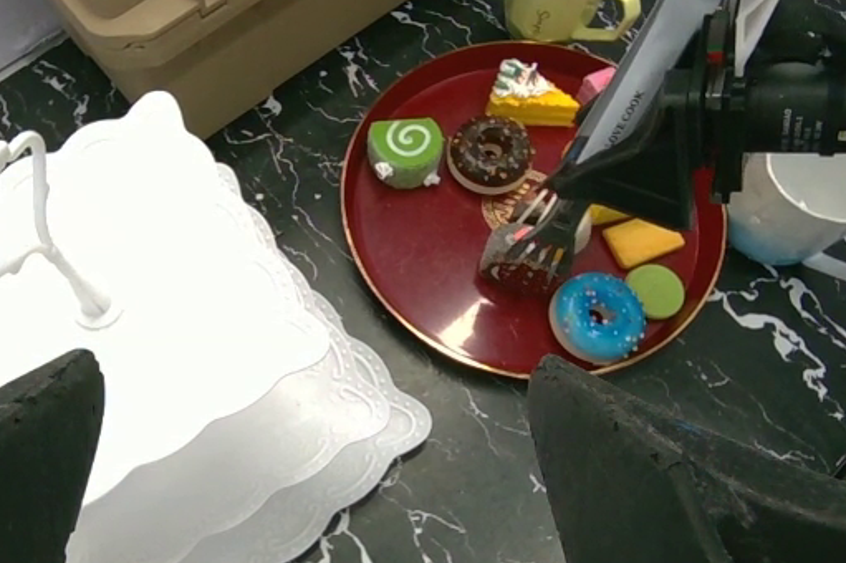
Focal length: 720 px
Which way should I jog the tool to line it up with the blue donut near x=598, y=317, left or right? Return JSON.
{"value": "right"}

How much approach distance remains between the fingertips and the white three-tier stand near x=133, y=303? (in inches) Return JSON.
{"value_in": 3.9}

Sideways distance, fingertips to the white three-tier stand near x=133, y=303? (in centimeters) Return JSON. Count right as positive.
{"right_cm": -7.7}

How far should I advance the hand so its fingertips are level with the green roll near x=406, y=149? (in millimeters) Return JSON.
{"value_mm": 364}

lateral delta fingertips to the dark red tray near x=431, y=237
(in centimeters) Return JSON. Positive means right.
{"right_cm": 8.8}

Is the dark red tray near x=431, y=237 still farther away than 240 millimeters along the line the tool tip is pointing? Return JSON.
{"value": true}

